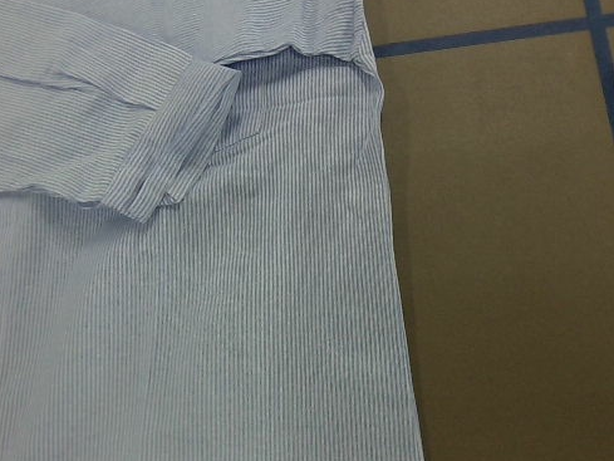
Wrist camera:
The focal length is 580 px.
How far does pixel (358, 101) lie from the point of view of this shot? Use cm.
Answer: About 38.0 centimetres
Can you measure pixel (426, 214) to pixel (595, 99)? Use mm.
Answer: About 127 millimetres
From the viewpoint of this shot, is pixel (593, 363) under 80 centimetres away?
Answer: Yes
